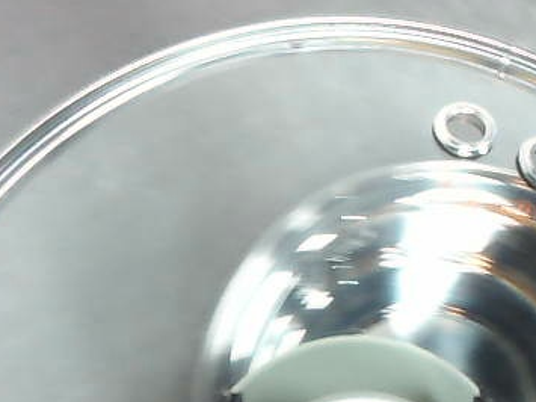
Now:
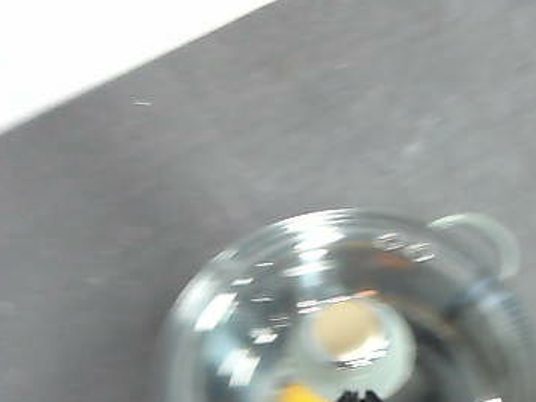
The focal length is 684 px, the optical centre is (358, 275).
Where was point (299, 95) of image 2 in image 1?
out of view
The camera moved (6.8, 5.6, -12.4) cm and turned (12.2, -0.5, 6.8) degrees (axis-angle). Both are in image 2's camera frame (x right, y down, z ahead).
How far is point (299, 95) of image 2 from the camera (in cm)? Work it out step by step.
Match in image 1: out of view, so can't triangulate
Depth by eye ≈ 74.6 cm
